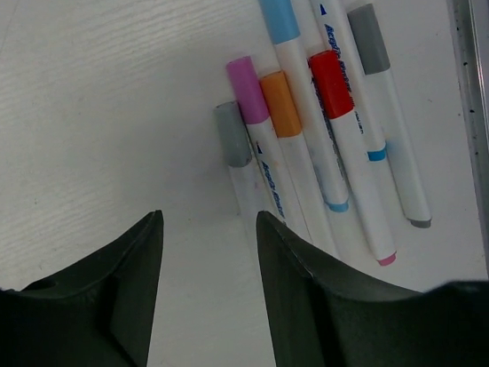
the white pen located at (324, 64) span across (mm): 12
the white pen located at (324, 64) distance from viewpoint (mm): 160
